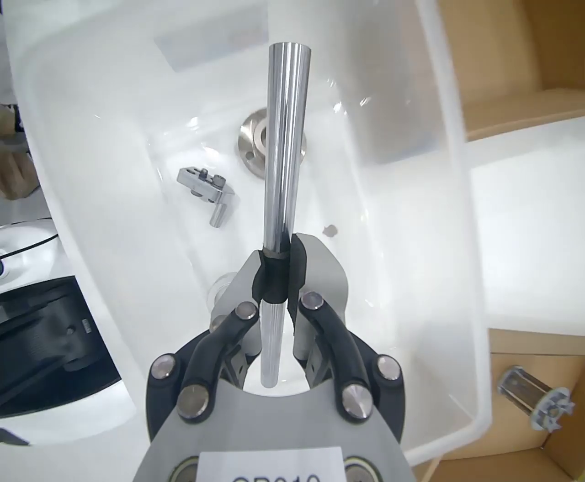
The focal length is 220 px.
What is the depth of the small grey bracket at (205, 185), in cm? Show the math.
Real size ≈ 4.5 cm
Edges: (191, 167), (226, 212)
Apparent size = √((226 − 191)² + (212 − 167)²) = 57 px
Depth = focal length × real size ÷ apparent size = 220 × 4.5 ÷ 57 = 17.4 cm
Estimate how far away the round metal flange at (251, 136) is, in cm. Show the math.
Real size ≈ 4.9 cm
Edges: (251, 172), (252, 113)
Apparent size = √((252 − 251)² + (172 − 113)²) = 59 px
Depth = focal length × real size ÷ apparent size = 220 × 4.9 ÷ 59 = 18.3 cm
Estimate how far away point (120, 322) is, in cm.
19.9
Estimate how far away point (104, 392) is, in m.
0.504
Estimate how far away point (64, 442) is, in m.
0.488
